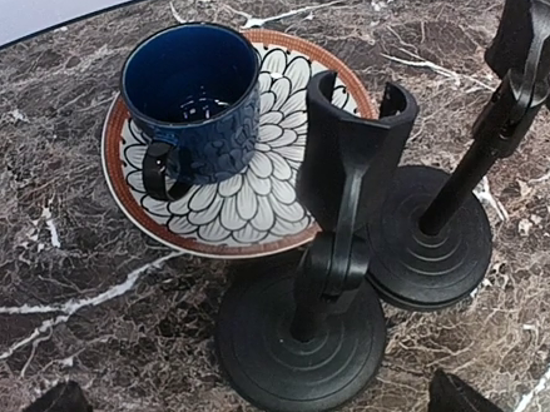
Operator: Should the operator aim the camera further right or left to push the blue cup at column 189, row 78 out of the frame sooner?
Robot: Right.
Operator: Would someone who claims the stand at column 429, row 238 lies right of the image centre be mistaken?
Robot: No.
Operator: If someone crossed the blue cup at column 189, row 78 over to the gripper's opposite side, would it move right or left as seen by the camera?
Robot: Right.
